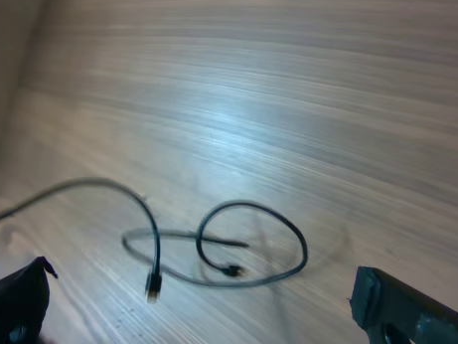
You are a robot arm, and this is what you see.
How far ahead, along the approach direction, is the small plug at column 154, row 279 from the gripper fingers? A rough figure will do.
12 in

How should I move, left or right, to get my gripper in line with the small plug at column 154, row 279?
left

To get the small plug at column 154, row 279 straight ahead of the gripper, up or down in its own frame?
down

